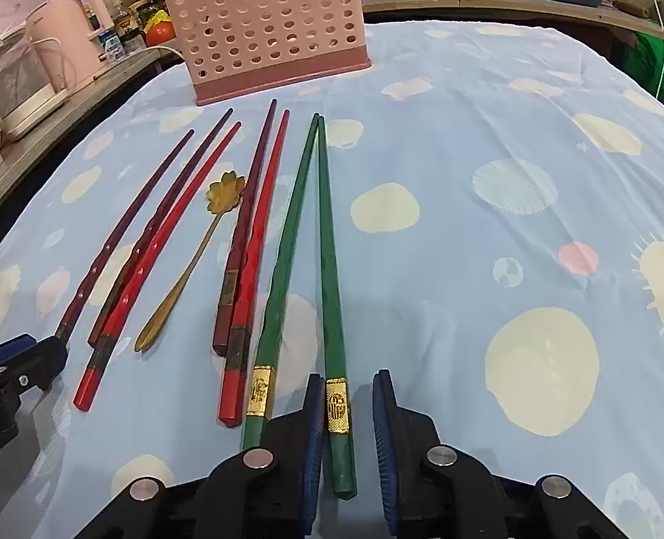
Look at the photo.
### For this image, determine the depth of point 179,407.
About 13 cm from the camera.

### Is point 275,265 further away from the camera than point 501,472?
Yes.

### how far away is point 441,489 from the camera in this shot
I'd estimate 7 cm.

### Say whether point 72,371 sits closer to the lens than point 141,505 does.
No.

### Estimate how far from the lens point 350,294 is.
Maybe 15 cm.

### How far does point 501,472 sit from point 441,489?
Approximately 4 cm.

